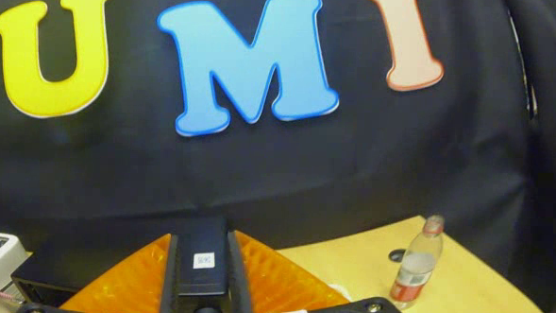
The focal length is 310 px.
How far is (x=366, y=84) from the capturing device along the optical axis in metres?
0.636

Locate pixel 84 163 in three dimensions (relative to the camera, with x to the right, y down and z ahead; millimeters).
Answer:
(-404, 29, 547)

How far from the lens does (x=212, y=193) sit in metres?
0.630

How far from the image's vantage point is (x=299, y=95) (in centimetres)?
60.8

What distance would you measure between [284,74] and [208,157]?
0.808ft

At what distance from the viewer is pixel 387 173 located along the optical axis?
0.712 m

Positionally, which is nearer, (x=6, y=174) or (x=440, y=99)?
(x=6, y=174)

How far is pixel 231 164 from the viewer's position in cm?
62.1

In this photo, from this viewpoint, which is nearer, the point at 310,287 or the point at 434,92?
the point at 310,287

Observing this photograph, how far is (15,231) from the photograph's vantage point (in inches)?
19.92

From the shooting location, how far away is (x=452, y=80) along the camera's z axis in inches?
26.78

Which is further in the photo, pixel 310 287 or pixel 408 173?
pixel 408 173

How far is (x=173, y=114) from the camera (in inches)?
22.21

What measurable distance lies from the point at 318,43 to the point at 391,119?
260 millimetres

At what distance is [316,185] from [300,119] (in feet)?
0.568

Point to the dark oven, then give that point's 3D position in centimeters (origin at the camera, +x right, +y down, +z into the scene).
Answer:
(202, 294), at (-7.8, 19.4, 32.8)

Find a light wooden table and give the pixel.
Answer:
(483, 304)

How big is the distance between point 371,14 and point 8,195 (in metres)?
0.963

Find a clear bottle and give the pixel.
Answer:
(416, 264)

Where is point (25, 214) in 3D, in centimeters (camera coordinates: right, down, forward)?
(-56.7, 18.6, 51.5)
